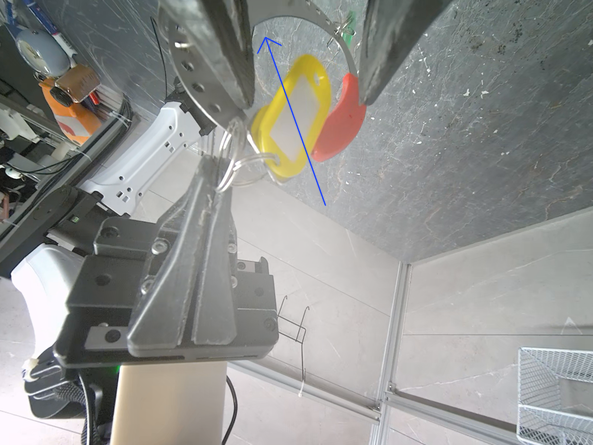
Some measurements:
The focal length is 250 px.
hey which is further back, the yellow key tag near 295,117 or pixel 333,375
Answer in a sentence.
Out of the yellow key tag near 295,117 and pixel 333,375, the one further from the camera is pixel 333,375.

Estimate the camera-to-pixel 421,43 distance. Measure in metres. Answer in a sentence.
Along the camera's viewing axis, pixel 421,43 is 0.374 meters out.

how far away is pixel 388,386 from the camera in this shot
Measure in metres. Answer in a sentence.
Pixel 388,386 has a depth from the camera of 0.739 meters.

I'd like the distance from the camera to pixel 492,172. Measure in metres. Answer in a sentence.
Relative to the camera, pixel 492,172 sits at a depth of 0.488 meters.

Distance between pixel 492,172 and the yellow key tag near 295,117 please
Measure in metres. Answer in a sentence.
The straight-line distance between pixel 492,172 and the yellow key tag near 295,117 is 0.562 meters.

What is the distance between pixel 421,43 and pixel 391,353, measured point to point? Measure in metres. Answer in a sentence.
As the crow flies, pixel 421,43 to pixel 391,353 is 0.779 meters.

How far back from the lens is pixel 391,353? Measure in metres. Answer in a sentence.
The estimated depth of pixel 391,353 from the camera is 0.786 meters.

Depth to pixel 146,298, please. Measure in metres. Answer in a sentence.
The z-distance from the camera to pixel 146,298 is 0.103 meters.

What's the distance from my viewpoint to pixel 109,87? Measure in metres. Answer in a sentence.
From where the picture was taken, pixel 109,87 is about 0.707 meters away.

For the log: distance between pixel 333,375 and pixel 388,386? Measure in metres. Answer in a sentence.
Pixel 333,375 and pixel 388,386 are 0.182 meters apart.

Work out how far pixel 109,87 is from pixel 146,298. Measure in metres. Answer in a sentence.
The distance separating pixel 109,87 and pixel 146,298 is roughly 0.833 meters.

